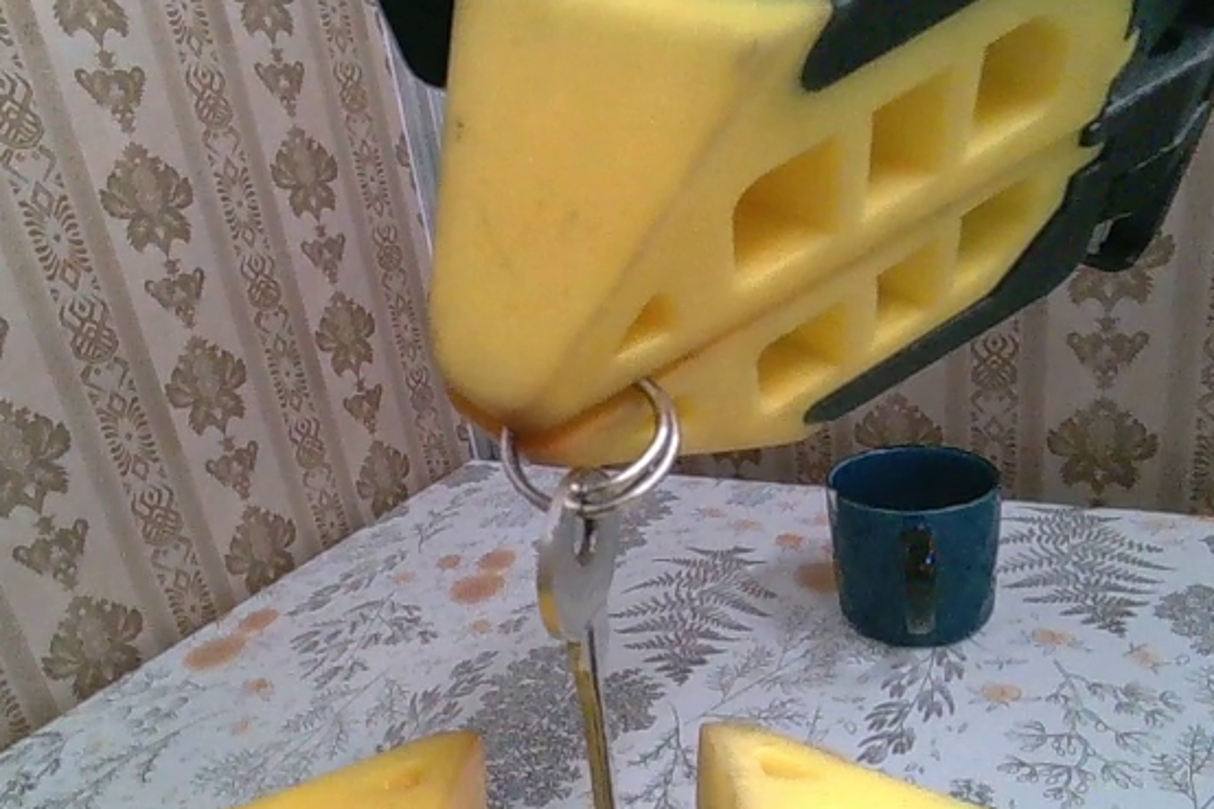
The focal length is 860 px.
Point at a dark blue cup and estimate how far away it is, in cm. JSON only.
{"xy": [925, 531], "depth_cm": 41.5}
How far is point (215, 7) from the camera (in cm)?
61.8
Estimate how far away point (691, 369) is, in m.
0.076
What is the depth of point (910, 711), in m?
0.415
